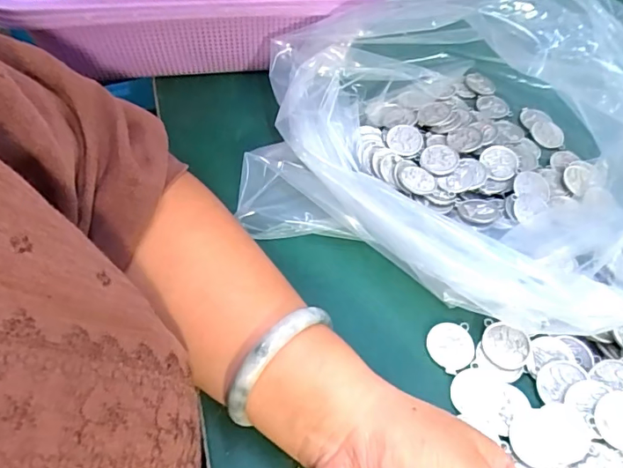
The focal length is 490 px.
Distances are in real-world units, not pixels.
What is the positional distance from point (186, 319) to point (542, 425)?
0.205 meters

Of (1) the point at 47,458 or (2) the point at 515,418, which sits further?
(2) the point at 515,418

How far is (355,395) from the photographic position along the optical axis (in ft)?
0.731

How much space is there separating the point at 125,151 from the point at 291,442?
0.534ft

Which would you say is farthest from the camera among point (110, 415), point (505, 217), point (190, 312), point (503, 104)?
point (503, 104)

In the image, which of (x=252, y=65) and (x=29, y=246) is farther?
(x=252, y=65)

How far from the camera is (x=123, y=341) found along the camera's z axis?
19.6 centimetres

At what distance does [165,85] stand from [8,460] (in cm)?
33.8

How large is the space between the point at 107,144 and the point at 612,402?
0.307 meters

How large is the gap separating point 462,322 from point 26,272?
0.245m

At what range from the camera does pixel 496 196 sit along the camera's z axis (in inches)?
14.58

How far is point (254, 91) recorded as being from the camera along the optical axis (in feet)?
1.436

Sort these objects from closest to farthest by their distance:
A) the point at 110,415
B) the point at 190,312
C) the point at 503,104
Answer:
the point at 110,415 < the point at 190,312 < the point at 503,104

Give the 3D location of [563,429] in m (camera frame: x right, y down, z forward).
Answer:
(0.142, 0.110, 0.274)

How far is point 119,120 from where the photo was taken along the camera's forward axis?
0.853 feet

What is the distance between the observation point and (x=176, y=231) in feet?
0.868

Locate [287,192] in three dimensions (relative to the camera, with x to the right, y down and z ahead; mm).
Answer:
(-17, -30, 355)

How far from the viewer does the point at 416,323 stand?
1.041 feet

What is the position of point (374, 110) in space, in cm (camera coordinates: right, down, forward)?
(5.3, -10.3, 40.3)

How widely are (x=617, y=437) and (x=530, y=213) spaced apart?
0.504 ft

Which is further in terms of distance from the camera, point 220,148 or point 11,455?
point 220,148

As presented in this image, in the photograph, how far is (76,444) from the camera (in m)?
0.168

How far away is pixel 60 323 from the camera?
0.177 metres
